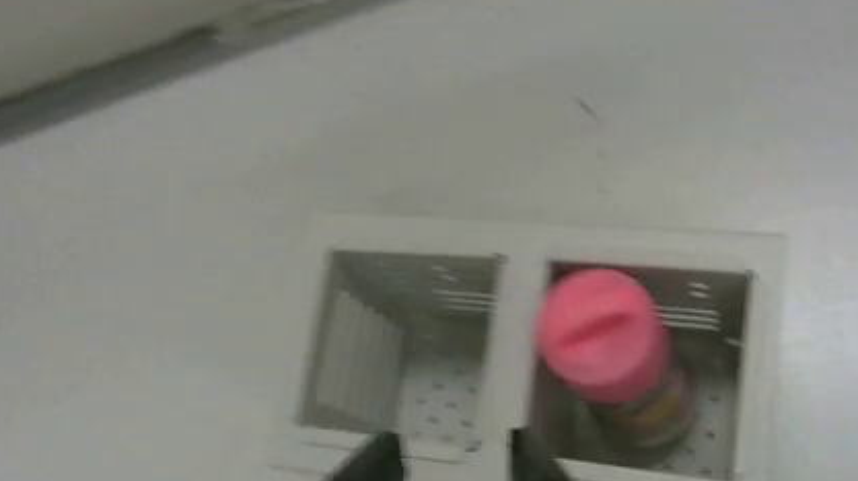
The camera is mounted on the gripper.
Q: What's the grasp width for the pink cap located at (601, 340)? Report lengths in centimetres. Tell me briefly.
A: My estimate is 4.7 cm.
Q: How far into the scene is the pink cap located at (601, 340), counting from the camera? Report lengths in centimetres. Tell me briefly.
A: 26.8 cm or so.
